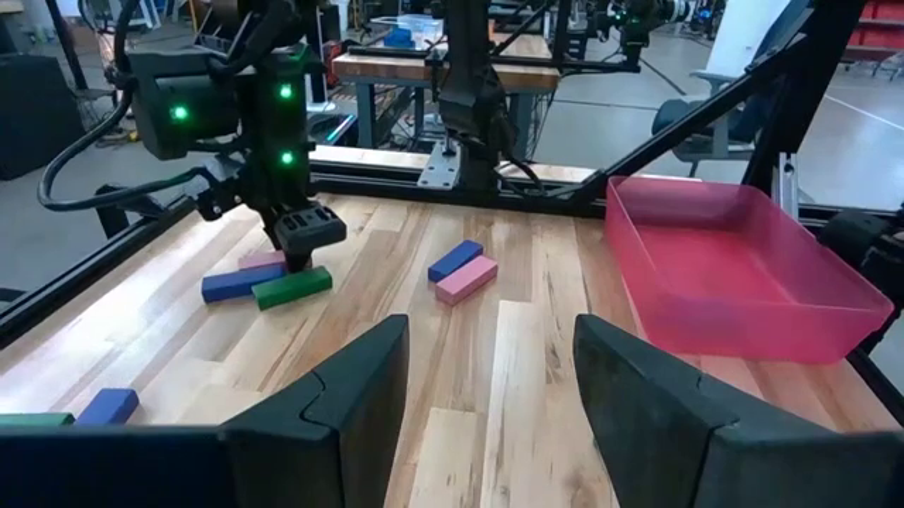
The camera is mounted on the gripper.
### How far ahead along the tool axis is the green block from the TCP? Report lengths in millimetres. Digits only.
313

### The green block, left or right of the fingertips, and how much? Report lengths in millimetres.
left: 168

